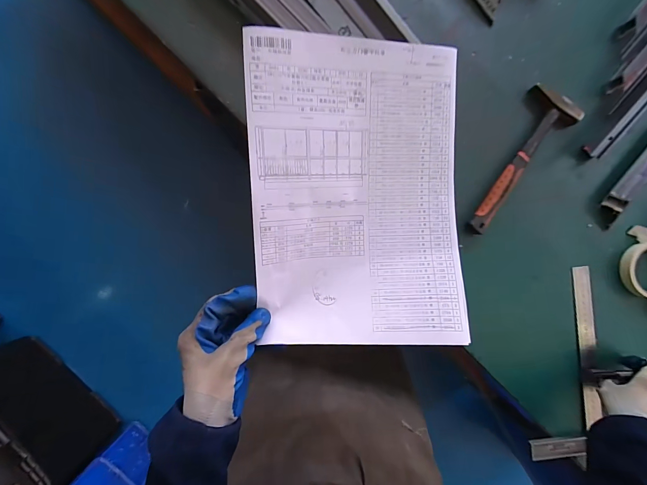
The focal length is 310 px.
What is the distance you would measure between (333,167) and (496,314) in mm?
521

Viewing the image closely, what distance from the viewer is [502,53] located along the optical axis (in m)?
0.495

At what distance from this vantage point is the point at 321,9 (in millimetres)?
464

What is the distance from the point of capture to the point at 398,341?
0.304 metres

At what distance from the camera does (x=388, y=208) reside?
330 mm

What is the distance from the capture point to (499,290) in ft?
2.056

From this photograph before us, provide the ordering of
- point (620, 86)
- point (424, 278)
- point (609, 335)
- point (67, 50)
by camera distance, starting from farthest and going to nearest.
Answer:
point (67, 50)
point (609, 335)
point (620, 86)
point (424, 278)

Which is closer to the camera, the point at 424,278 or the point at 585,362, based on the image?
the point at 424,278

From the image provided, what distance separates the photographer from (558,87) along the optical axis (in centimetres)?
52.1

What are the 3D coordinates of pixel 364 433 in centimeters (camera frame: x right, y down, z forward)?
(5.6, 26.5, 43.5)

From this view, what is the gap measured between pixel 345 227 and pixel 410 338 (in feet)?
0.417

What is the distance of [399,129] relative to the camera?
0.316m

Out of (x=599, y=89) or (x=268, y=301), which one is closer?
(x=268, y=301)

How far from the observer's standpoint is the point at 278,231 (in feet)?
0.993

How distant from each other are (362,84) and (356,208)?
0.119 m

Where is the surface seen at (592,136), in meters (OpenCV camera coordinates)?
(0.416, -0.164, 0.484)

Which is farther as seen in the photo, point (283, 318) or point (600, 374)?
point (600, 374)

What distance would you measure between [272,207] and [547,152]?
504mm

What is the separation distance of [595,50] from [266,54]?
574mm

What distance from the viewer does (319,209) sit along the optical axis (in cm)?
31.4

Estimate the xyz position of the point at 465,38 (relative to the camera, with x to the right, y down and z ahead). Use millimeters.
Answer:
(223, -321, 494)

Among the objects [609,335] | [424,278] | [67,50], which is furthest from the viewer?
[67,50]

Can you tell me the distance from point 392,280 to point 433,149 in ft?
0.465
